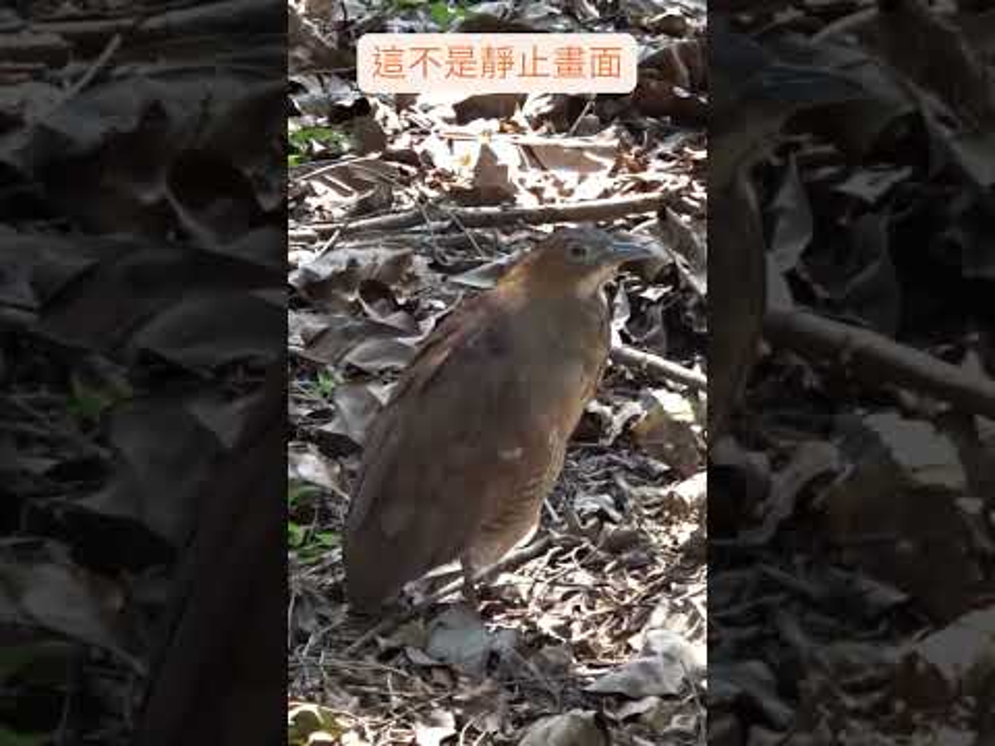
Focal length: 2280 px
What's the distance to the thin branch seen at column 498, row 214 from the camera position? Relative to the camera, the thin branch seen at column 498, row 214 sits at a depth of 1.97 m.
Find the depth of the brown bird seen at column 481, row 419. Seen from the camera, the brown bird seen at column 481, row 419 lies at a depth of 1.98 m.
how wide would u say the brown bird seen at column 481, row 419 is To fit around the brown bird seen at column 481, row 419, the fingers should spread 0.16 m.
